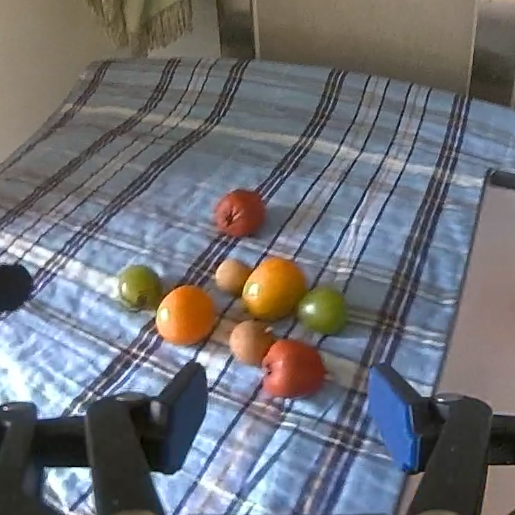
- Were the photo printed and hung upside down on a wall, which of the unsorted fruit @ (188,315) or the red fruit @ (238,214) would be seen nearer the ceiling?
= the unsorted fruit
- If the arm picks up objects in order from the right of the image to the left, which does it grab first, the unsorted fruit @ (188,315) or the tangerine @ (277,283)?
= the tangerine
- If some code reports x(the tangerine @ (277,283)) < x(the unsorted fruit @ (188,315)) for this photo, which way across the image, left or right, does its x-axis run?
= left
